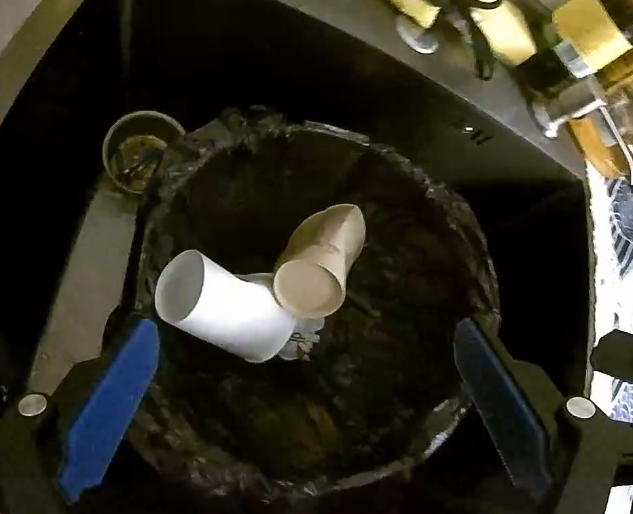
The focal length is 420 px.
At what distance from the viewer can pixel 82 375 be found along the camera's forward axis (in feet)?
0.268

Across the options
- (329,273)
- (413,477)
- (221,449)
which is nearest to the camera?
(221,449)

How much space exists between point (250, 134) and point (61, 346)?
0.230 meters

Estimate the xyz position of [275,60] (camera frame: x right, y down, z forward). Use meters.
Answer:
(-0.028, -0.135, 0.266)

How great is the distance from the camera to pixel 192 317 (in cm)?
26.5

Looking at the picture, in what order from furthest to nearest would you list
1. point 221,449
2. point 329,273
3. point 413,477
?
1. point 413,477
2. point 329,273
3. point 221,449

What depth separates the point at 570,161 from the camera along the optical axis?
0.317 meters

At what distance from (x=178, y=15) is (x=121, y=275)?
0.211 m

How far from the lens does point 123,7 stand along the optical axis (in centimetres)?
22.2

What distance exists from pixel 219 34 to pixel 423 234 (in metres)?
0.211

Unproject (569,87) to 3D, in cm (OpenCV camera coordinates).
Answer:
(20.7, -13.1, 27.4)

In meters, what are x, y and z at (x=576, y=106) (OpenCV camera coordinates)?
(0.211, -0.115, 0.275)

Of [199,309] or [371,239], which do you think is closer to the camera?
[199,309]

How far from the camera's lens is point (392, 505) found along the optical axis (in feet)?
1.232

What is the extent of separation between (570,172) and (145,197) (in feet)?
1.104

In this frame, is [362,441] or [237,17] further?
[362,441]

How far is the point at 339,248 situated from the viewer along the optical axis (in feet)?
1.013

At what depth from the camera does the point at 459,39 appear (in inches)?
11.16

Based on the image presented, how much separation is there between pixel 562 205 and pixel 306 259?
0.242 metres

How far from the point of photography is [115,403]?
3.33 inches

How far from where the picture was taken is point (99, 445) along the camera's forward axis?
7.4cm

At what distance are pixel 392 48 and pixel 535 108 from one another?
0.145 meters
